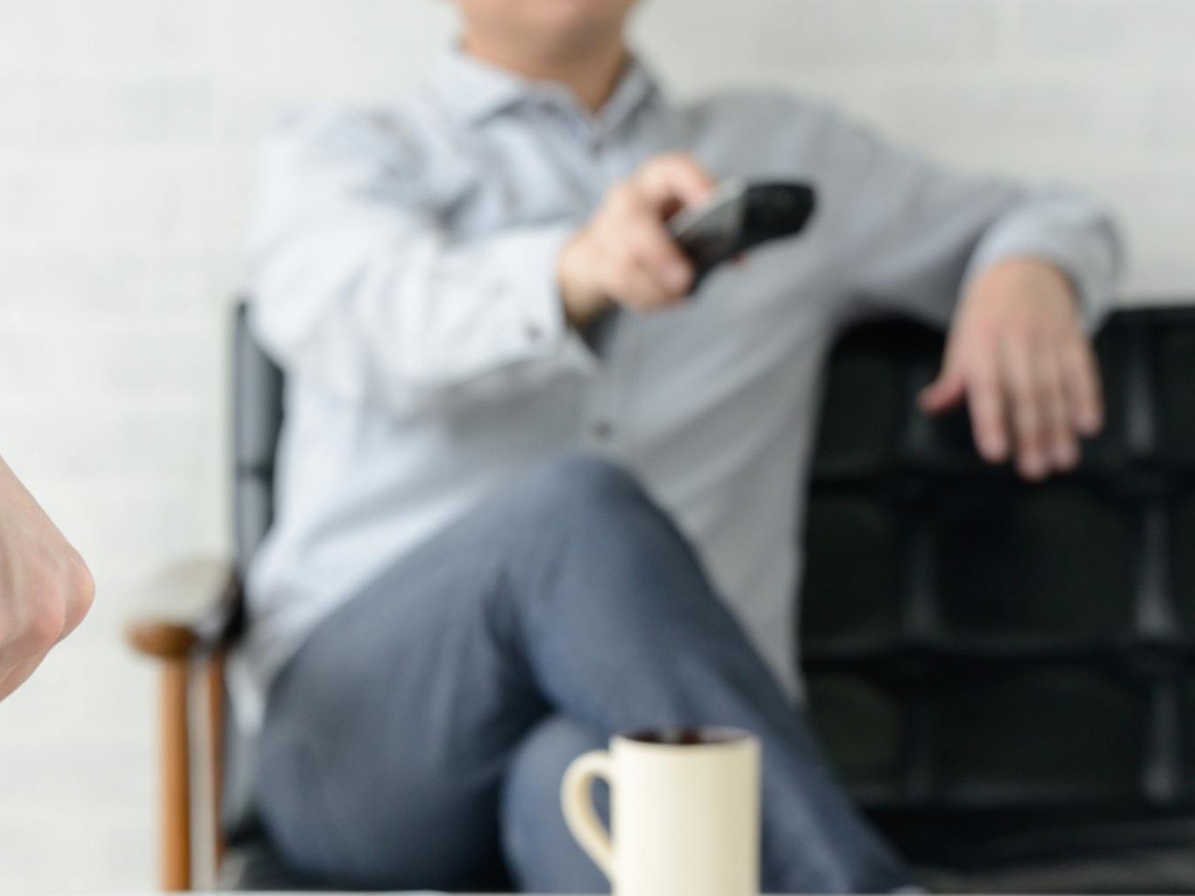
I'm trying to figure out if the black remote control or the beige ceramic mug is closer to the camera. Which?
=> Weighing the black remote control against the beige ceramic mug for camera distance, the nearer is the beige ceramic mug.
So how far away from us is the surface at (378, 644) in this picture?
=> From the lens, the surface at (378, 644) is about 1.87 m away.
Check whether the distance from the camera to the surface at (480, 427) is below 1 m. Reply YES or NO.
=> NO.
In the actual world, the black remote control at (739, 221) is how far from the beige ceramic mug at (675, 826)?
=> The black remote control at (739, 221) and the beige ceramic mug at (675, 826) sit about 0.47 m from each other.
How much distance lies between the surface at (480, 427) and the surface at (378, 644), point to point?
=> The Euclidean distance from the surface at (480, 427) to the surface at (378, 644) measures 0.29 m.
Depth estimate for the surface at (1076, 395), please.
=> The surface at (1076, 395) appears at a camera distance of 1.99 m.
